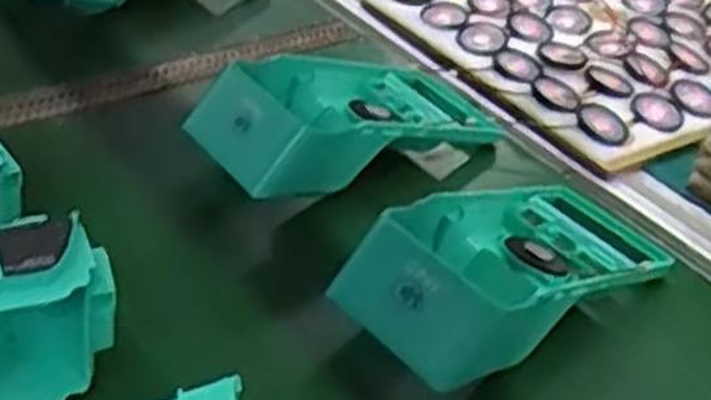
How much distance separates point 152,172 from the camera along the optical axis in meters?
0.559

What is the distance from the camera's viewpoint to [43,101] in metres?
0.580

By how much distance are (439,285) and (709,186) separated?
0.243 metres

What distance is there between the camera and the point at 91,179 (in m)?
0.540

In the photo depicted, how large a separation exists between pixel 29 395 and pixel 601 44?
478 mm

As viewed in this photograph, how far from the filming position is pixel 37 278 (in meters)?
0.367

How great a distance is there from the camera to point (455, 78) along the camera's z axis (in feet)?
2.110

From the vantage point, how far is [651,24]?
758 mm

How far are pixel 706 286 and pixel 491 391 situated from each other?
158 mm

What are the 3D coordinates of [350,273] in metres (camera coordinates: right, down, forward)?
(-0.002, 0.034, 0.456)

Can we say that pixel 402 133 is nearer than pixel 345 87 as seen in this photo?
Yes

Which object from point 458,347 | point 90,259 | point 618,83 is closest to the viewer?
point 90,259

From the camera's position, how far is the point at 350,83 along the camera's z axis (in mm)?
616

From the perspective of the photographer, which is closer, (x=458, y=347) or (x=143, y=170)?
(x=458, y=347)

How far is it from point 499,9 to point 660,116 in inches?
5.92

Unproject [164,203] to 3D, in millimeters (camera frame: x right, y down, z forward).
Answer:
(-103, 2, 535)

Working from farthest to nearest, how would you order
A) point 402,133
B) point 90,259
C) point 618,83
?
1. point 618,83
2. point 402,133
3. point 90,259

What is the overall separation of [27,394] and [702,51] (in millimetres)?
548

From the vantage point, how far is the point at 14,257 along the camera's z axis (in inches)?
14.72

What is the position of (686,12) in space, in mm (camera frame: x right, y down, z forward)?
(258, -147, 786)

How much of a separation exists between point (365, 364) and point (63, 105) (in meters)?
0.253

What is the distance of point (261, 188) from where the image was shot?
1.691ft
